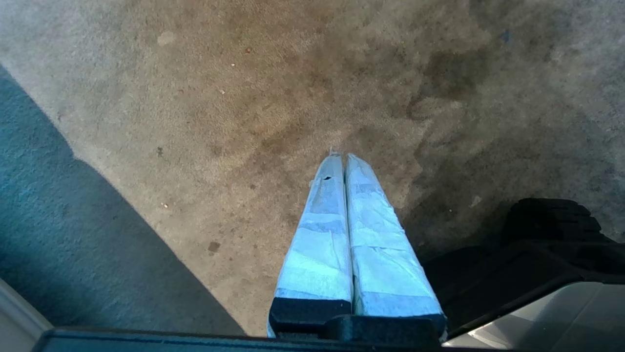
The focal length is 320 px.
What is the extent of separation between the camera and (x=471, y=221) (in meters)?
0.52

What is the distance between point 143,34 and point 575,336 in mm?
629

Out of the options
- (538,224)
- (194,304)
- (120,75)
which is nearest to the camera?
(538,224)

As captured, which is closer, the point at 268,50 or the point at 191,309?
the point at 268,50

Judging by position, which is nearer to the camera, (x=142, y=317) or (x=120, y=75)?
(x=120, y=75)

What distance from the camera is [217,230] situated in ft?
1.79

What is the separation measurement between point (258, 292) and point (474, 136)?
451 millimetres

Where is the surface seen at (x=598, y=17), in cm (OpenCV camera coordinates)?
(38.9, -22.3, 42.8)

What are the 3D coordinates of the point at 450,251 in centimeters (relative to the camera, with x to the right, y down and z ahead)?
(23.8, 11.9, 54.2)

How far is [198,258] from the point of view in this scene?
563mm

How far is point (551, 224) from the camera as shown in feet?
1.37

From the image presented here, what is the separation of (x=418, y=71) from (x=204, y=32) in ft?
1.03

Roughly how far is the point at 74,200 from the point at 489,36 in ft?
2.31

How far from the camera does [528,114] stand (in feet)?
1.54

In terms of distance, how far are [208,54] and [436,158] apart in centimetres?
37.9

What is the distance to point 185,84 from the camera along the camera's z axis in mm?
475

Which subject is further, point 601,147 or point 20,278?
point 20,278

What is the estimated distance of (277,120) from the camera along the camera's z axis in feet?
1.59

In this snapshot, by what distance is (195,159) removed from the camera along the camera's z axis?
0.51 m

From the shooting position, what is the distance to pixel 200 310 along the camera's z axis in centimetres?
59.8

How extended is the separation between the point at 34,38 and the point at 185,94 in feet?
0.75

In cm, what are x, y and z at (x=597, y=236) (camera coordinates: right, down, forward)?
(35.8, 6.7, 39.3)

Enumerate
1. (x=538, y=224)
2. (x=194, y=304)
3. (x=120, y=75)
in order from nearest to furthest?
(x=538, y=224)
(x=120, y=75)
(x=194, y=304)
